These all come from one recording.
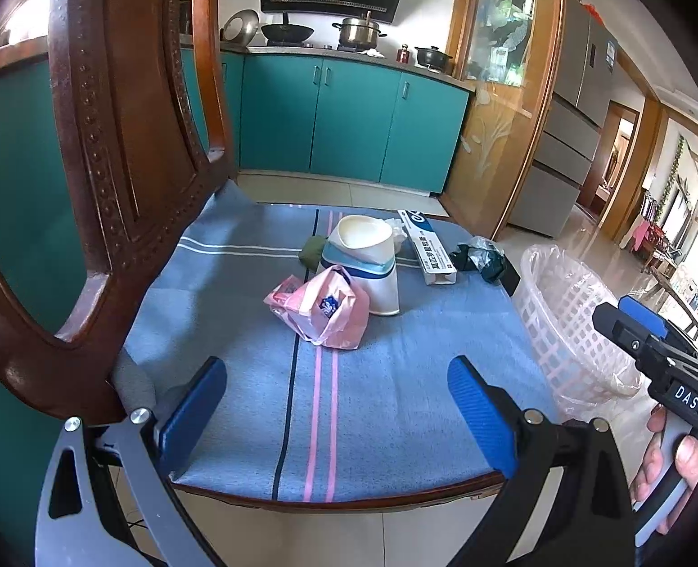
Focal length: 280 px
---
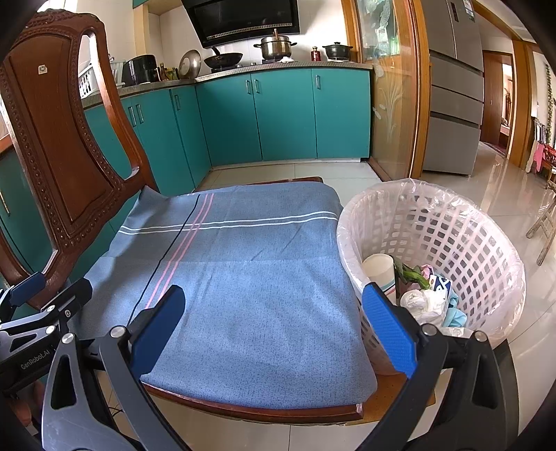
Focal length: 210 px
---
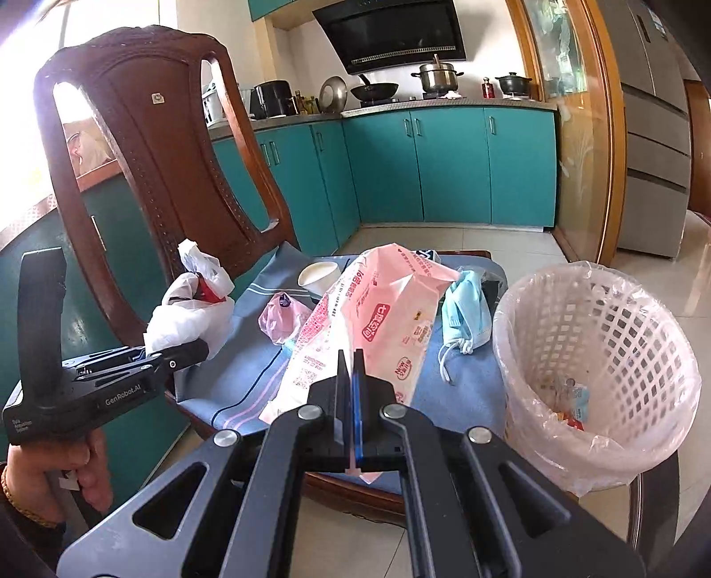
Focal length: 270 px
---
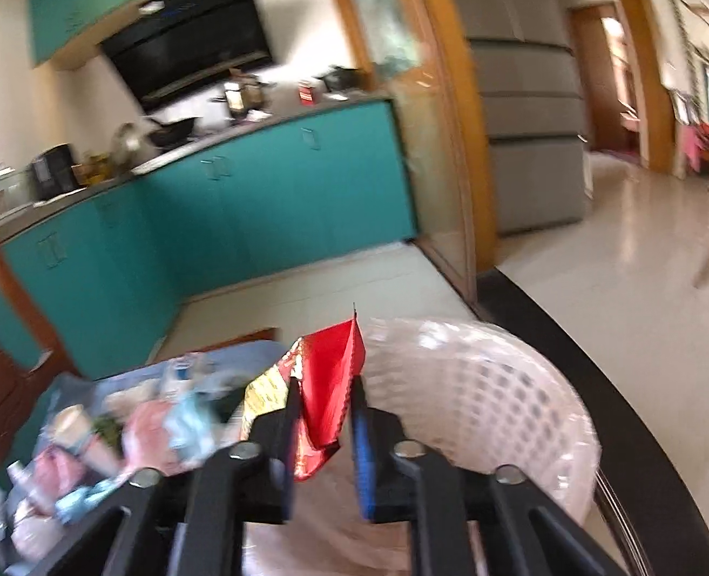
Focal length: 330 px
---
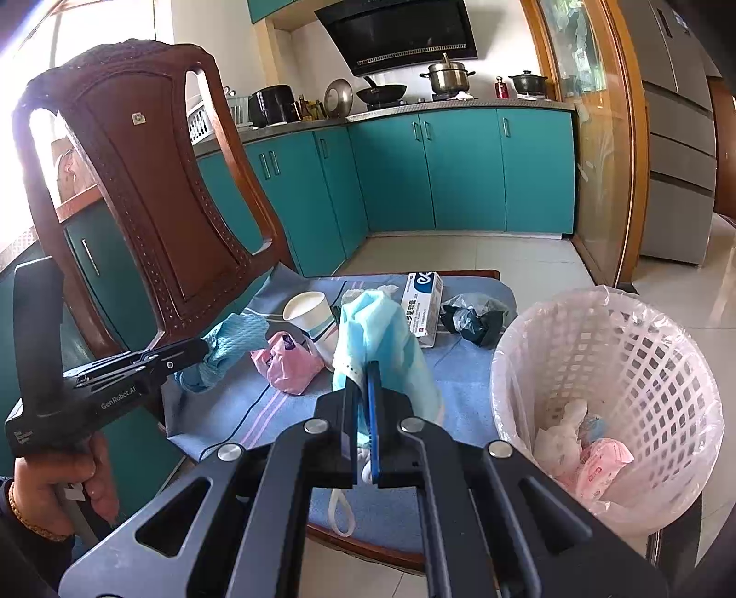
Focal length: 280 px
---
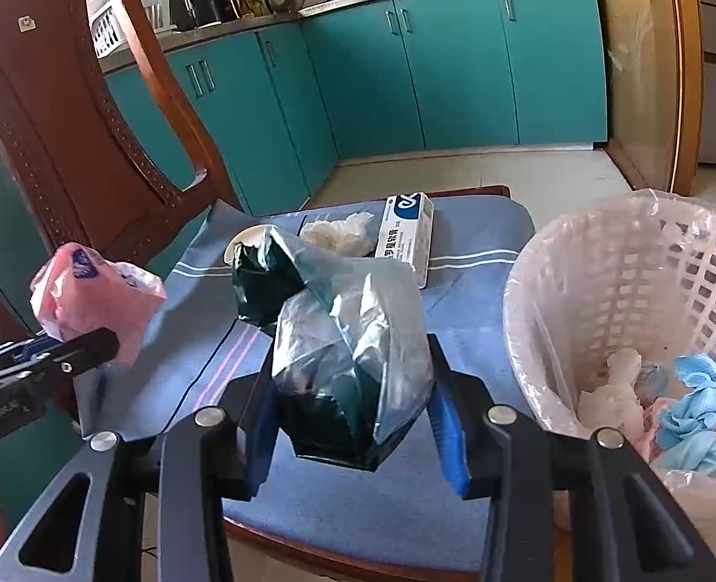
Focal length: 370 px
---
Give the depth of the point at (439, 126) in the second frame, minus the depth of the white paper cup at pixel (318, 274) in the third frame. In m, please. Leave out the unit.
0.766

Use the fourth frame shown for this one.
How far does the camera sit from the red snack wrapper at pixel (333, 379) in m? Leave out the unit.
0.110

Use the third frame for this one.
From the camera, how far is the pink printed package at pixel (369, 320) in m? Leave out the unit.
0.130

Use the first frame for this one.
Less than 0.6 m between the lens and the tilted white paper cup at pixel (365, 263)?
yes

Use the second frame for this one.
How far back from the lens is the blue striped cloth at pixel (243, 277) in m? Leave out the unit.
0.256

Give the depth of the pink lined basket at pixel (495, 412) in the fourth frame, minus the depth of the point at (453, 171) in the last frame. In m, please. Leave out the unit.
-1.141

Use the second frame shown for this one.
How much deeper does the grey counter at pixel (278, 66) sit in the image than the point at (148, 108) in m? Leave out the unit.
0.340

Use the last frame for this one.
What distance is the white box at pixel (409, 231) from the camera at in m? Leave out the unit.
0.354

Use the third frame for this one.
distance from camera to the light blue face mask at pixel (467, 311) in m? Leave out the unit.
0.267

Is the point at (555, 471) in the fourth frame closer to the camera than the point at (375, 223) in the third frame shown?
yes

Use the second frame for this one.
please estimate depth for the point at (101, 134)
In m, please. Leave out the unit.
0.539

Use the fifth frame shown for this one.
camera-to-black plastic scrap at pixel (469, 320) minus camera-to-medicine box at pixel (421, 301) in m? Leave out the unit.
-0.072

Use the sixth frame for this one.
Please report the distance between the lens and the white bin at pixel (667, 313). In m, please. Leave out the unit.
0.291

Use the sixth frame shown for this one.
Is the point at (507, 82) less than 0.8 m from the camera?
no

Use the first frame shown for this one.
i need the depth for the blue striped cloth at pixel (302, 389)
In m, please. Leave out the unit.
0.208

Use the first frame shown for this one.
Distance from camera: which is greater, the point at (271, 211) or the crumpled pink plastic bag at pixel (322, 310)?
point at (271, 211)

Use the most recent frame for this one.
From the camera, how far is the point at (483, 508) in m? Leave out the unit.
0.173

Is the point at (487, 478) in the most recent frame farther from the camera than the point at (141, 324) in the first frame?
no

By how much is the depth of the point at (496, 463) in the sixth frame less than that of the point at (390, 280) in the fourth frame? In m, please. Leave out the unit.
1.377

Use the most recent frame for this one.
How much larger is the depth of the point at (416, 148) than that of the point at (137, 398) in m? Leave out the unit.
1.262

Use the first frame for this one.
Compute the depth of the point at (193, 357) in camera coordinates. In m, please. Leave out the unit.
0.206

